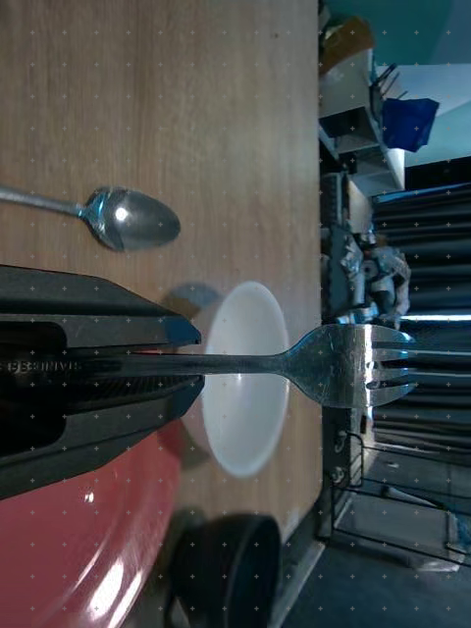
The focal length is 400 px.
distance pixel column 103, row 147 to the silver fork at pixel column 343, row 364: 7.5 in
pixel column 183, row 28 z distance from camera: 12.2 in
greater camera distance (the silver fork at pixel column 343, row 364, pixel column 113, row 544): pixel column 113, row 544
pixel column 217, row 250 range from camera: 13.6 in
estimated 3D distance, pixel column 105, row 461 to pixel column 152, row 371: 0.9 in
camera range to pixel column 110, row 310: 2.9 in
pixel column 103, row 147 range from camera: 9.2 in
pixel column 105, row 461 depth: 2.9 in
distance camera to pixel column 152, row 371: 3.5 in
